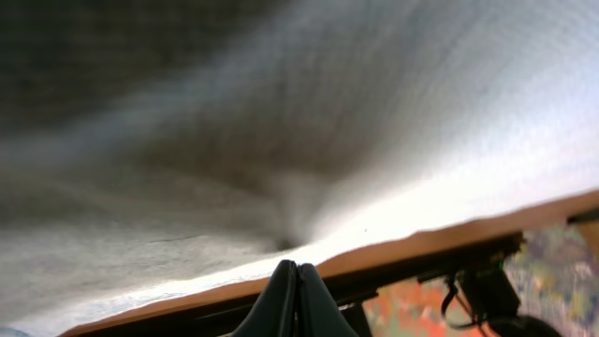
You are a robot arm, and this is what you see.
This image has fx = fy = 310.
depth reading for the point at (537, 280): 76.6 cm
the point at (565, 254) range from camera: 71.9 cm
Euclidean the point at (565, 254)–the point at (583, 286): 7.3 cm
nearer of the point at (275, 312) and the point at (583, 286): The point at (275, 312)
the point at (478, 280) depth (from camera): 39.2 cm
